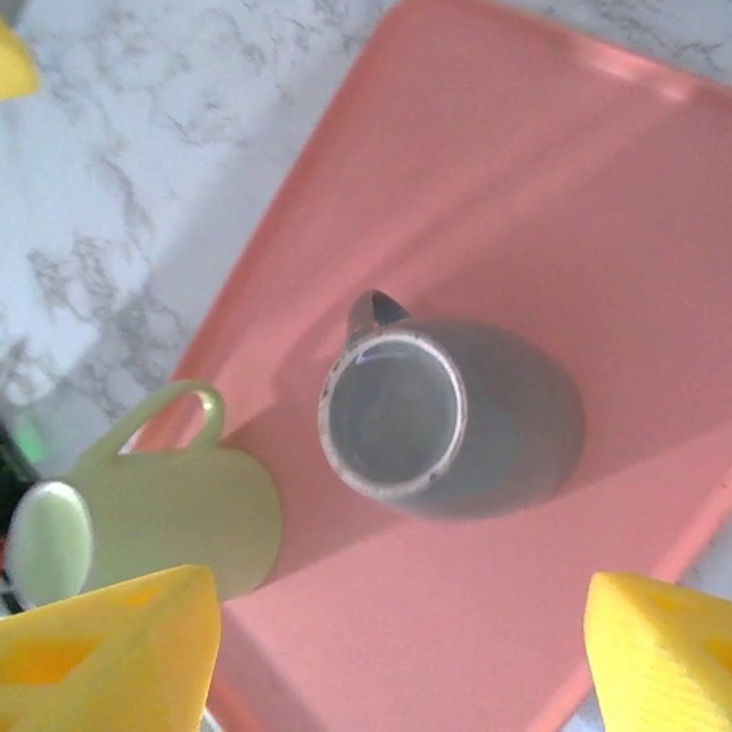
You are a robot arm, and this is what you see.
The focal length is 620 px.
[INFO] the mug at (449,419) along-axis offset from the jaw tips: 8.9 cm
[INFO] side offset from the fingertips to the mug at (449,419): right by 1.4 cm
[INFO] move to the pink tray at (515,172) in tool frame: right by 5.2 cm, then up by 3.2 cm, then forward by 23.3 cm
